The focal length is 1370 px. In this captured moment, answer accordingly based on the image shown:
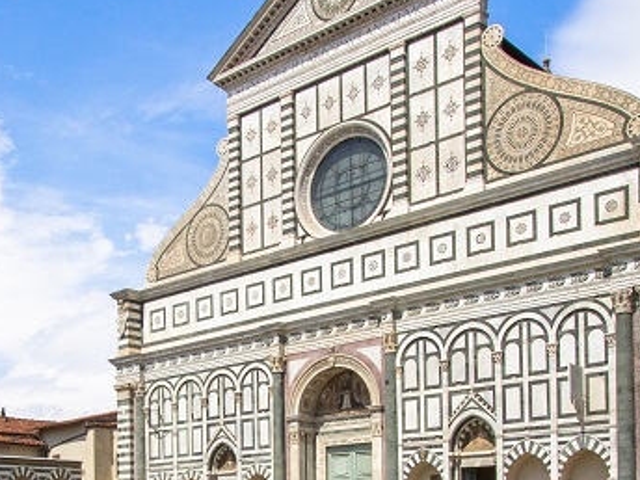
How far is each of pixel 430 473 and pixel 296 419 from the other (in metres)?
5.09

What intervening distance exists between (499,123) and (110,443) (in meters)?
21.5

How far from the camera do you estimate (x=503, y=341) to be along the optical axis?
116ft

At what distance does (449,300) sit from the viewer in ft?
120

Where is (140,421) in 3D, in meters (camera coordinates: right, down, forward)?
(-6.11, 6.17, 46.35)

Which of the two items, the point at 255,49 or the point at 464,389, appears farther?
the point at 255,49

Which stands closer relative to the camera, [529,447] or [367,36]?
[529,447]

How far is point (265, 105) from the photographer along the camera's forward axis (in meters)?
43.7

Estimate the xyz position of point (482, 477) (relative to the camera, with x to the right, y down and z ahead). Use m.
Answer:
(4.18, 6.14, 36.00)

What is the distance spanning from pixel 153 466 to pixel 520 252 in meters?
16.6

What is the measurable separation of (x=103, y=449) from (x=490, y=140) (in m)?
21.1

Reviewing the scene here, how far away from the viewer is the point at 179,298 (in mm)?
45636

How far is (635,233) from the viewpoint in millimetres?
32627

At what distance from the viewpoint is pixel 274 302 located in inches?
1650

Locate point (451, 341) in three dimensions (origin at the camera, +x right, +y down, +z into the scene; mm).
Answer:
(3419, 2663, 36477)

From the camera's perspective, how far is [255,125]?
144 ft

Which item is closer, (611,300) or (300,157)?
(611,300)

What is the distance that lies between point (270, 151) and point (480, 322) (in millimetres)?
10431

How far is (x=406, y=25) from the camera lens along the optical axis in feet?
129

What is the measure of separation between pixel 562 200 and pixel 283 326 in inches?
410

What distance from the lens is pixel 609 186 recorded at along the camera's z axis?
109 ft
